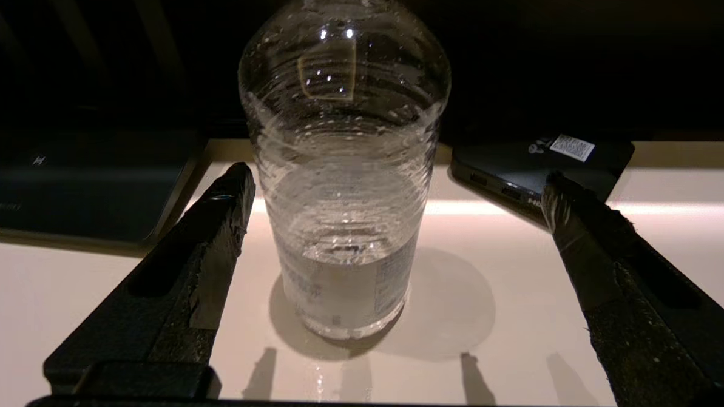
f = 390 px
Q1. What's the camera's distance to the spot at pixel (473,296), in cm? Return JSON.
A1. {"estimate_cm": 21.8}

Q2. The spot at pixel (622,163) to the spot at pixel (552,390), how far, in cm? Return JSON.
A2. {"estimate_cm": 17.7}

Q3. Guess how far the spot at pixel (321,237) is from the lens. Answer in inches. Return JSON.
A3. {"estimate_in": 5.7}

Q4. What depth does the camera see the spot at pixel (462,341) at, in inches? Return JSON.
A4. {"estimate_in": 7.9}

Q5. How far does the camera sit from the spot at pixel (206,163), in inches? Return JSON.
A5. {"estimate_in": 11.6}

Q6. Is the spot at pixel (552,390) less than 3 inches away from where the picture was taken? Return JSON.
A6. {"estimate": false}

